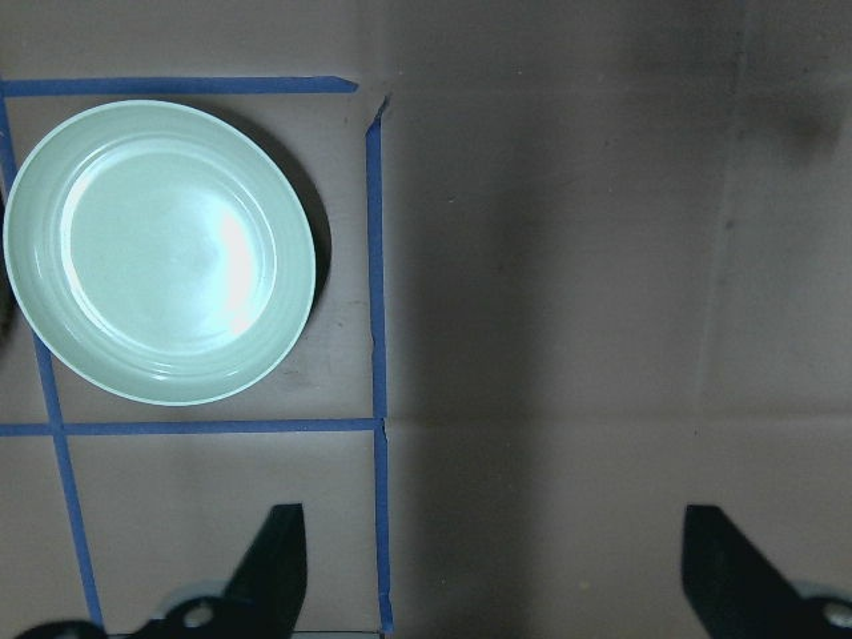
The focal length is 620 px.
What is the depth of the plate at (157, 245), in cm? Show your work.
Actual size ≈ 20.0 cm
Opposite edges: (44, 139), (273, 368)
Apparent size = sqrt((273 - 44)^2 + (368 - 139)^2) = 324 px
Distance from the camera = focal length * actual size / apparent size = 620 * 20.0 / 324 = 38.3 cm
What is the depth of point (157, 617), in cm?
50.6
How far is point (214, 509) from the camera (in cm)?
48.1
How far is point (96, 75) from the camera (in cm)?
39.3
